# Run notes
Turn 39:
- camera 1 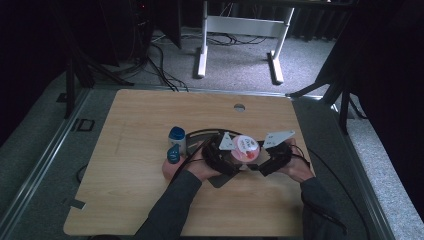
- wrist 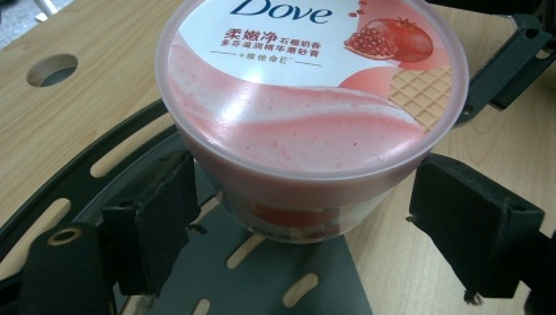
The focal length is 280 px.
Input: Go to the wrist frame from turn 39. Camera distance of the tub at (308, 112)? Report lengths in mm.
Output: 67mm
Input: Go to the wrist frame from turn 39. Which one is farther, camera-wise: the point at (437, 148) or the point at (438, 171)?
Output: The point at (437, 148)
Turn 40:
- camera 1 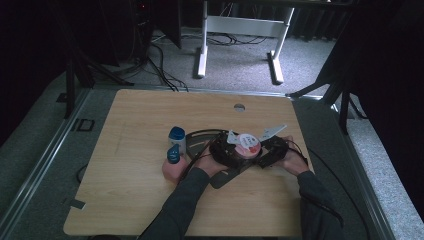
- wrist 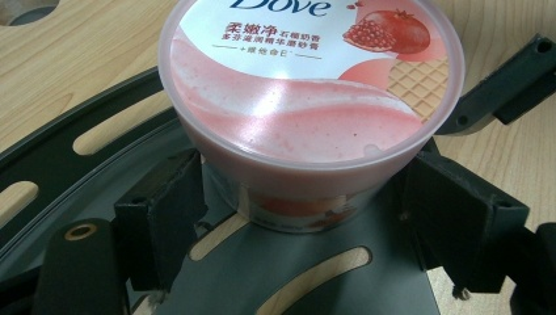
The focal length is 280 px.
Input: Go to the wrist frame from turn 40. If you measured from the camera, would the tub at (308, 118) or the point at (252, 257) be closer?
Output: The tub at (308, 118)
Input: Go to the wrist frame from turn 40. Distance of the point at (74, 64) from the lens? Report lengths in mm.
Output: 186mm
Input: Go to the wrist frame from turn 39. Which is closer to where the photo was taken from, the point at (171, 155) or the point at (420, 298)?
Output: The point at (171, 155)
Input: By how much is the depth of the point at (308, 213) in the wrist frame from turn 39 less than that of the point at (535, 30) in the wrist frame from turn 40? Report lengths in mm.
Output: 130mm
